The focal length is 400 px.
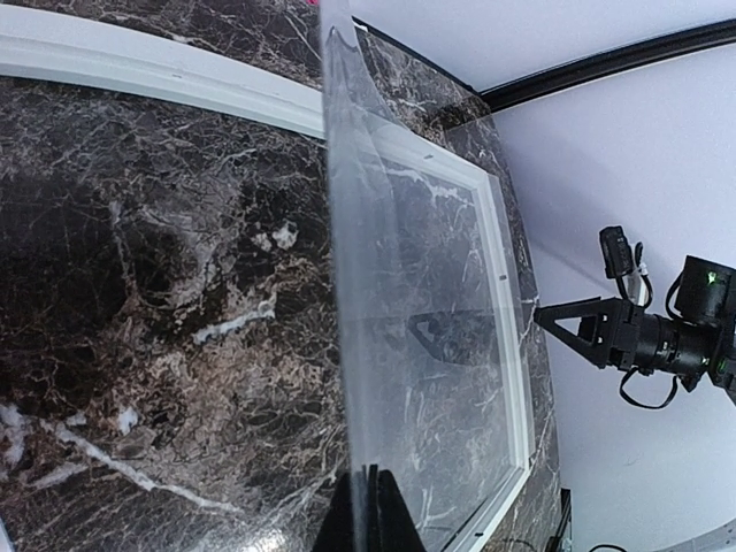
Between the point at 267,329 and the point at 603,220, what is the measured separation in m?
0.558

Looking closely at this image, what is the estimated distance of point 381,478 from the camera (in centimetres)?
8.3

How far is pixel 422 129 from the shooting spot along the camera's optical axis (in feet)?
1.069

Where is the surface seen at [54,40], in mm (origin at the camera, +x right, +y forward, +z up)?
(-107, 93, 84)

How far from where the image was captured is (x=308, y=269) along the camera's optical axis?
0.635ft

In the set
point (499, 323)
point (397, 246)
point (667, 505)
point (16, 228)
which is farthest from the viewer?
point (667, 505)

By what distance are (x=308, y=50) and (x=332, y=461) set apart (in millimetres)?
241

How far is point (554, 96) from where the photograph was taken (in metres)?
0.532

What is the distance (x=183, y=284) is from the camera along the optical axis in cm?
14.0

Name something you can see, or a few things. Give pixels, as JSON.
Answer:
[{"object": "clear plastic sheet", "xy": [403, 289]}]

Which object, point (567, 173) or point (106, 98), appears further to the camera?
point (567, 173)

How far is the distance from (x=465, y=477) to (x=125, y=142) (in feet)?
1.033

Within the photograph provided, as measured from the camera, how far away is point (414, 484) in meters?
0.229

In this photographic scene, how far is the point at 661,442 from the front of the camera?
0.489 meters

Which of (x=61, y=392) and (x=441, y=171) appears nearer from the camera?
(x=61, y=392)

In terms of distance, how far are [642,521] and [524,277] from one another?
554 millimetres

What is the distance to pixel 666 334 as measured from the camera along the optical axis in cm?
31.1

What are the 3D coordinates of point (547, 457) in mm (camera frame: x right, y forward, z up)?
(279, 492, -263)
